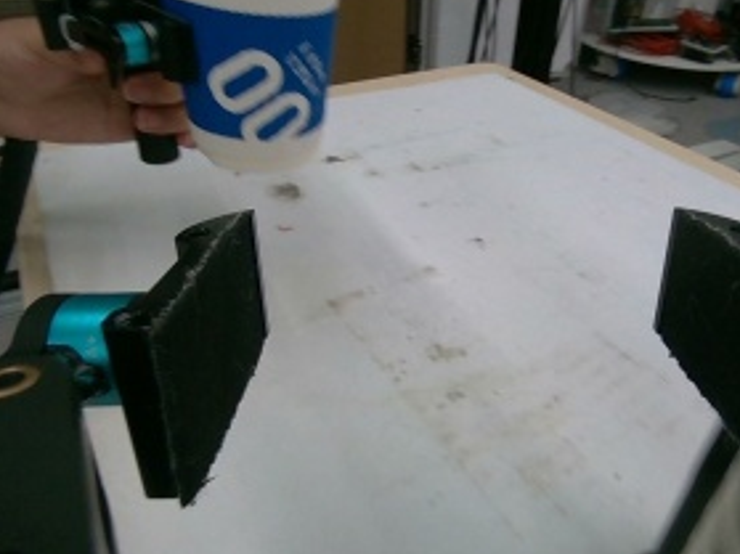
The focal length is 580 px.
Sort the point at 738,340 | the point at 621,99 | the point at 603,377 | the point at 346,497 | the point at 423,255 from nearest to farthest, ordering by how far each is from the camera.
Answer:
the point at 738,340, the point at 346,497, the point at 603,377, the point at 423,255, the point at 621,99

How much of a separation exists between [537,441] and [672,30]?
3.249 metres

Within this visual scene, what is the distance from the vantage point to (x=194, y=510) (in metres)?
0.242

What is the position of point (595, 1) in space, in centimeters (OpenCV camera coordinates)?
(119.2, -146.0, 294.6)

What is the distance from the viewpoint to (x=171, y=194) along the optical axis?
0.455m

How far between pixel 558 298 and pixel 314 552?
20.7 centimetres

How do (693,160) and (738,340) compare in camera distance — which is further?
(693,160)

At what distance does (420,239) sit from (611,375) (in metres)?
0.161

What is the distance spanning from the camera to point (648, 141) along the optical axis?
54.5cm

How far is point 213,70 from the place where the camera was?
0.747 ft

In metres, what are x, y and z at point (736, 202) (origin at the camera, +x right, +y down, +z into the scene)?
(0.297, -0.060, 0.443)

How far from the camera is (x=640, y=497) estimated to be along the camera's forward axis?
0.239m

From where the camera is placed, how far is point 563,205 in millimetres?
441

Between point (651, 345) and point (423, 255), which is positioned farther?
point (423, 255)

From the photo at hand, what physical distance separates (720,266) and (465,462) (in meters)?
0.189

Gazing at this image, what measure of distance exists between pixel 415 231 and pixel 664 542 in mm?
295

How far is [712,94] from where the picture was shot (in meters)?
2.736

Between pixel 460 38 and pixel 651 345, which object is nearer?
pixel 651 345

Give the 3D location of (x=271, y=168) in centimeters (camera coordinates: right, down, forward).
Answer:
(-4.3, -4.8, 25.8)

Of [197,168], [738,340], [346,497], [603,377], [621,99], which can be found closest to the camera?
[738,340]

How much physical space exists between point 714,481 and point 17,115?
1.215ft

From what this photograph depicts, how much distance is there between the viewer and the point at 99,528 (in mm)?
51

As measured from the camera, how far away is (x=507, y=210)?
0.434 meters
